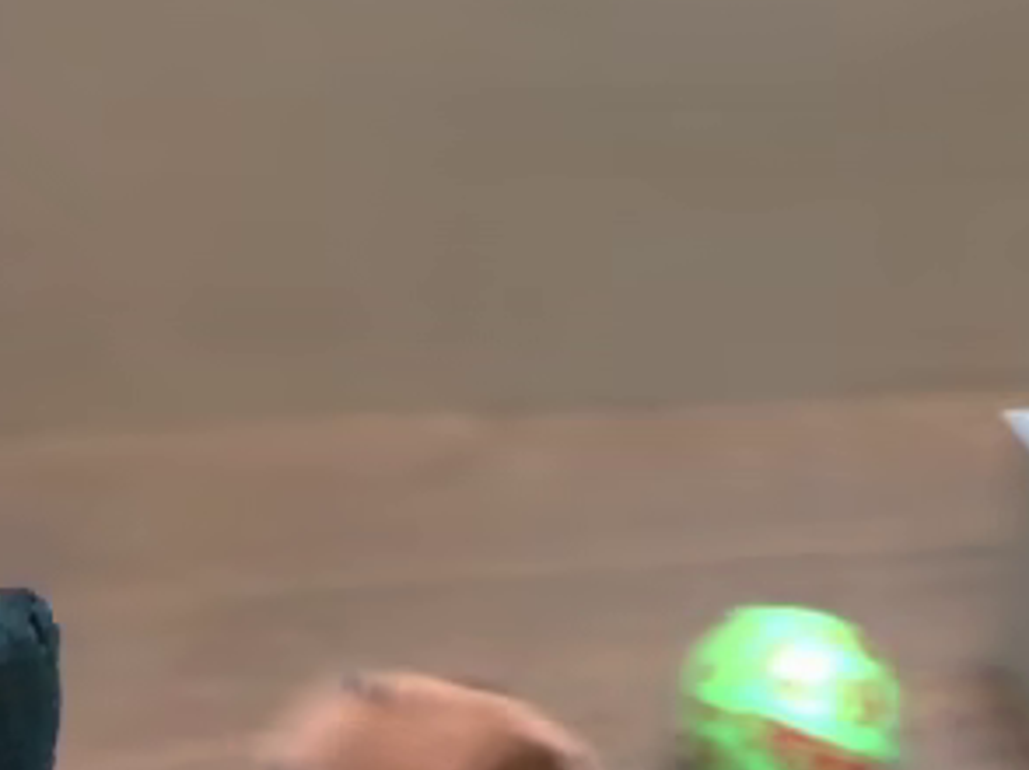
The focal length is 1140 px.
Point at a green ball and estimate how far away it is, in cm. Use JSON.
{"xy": [789, 680], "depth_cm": 33.3}
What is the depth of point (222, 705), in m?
0.42
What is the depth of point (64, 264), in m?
0.60
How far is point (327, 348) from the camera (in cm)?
62.8
